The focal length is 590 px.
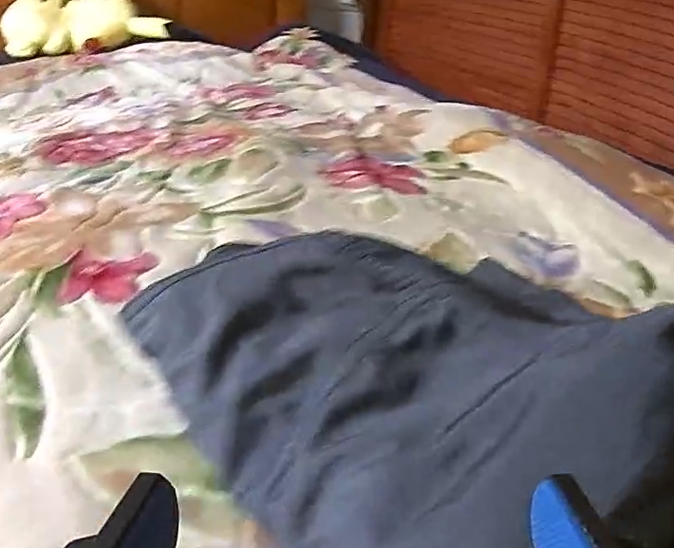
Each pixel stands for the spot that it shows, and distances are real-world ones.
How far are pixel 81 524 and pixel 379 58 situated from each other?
4.731 ft

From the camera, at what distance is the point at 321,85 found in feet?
3.93

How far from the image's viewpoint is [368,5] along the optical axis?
1.60 meters

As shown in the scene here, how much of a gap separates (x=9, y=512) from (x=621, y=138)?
1.05m

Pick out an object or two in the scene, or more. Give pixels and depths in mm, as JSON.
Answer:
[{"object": "dark blue garment", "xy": [417, 402], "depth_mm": 265}]

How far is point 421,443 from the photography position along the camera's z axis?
24.5 centimetres

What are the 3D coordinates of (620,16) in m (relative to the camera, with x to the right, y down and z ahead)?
(0.504, -0.482, 0.904)

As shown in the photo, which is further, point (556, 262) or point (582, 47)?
point (582, 47)

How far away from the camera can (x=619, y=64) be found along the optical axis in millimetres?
929

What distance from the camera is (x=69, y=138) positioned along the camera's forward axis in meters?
0.87

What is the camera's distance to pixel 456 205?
0.66 m

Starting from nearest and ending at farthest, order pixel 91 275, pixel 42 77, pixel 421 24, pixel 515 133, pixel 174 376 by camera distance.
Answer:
pixel 174 376
pixel 91 275
pixel 515 133
pixel 42 77
pixel 421 24

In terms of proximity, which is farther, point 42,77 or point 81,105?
point 42,77

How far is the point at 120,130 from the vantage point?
0.91 metres

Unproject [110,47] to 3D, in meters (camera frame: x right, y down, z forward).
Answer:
(-0.587, -0.601, 1.372)

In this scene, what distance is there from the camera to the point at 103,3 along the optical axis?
4.451 feet

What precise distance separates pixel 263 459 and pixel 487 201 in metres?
0.48

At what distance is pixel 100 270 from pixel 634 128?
893 mm
